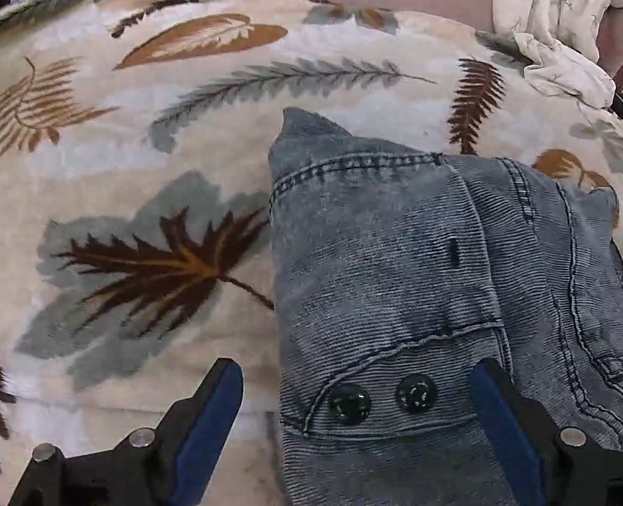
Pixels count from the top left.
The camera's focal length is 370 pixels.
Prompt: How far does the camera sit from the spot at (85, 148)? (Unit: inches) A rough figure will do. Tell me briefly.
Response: About 9in from the camera.

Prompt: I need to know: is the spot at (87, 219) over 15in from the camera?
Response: Nope

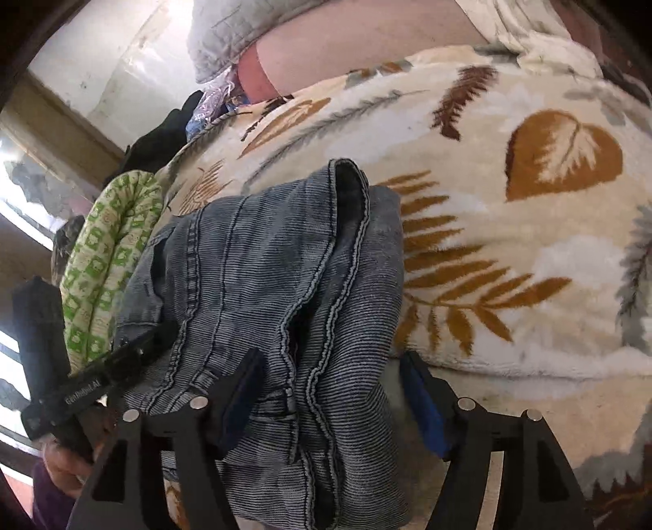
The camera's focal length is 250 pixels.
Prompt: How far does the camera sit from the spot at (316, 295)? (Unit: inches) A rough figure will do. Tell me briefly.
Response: About 4in from the camera.

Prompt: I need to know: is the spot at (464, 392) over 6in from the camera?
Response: Nope

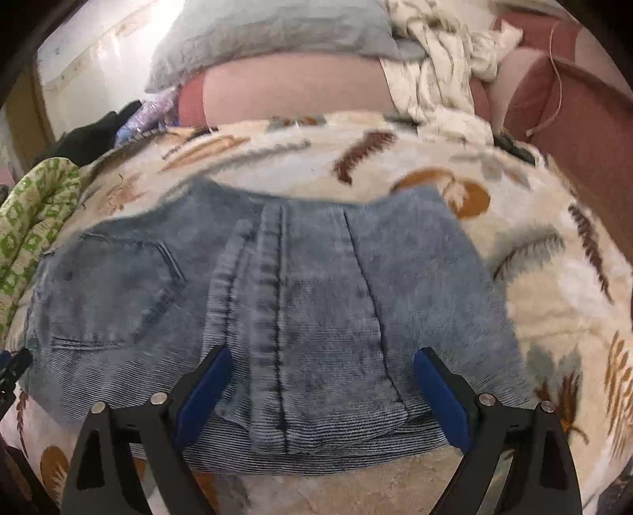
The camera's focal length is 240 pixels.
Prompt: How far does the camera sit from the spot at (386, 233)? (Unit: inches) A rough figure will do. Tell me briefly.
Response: About 7in from the camera.

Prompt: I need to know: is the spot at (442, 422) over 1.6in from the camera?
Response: Yep

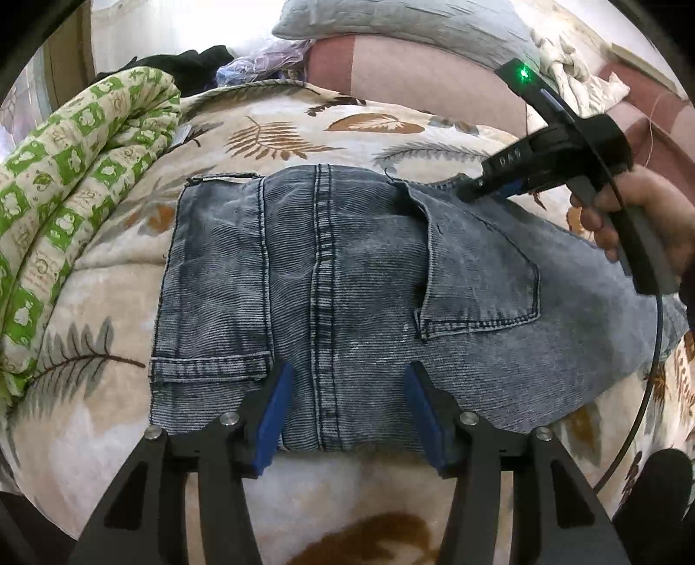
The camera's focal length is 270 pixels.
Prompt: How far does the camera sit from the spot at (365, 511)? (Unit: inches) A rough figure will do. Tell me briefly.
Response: About 4in from the camera.

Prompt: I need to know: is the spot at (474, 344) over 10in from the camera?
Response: Nope

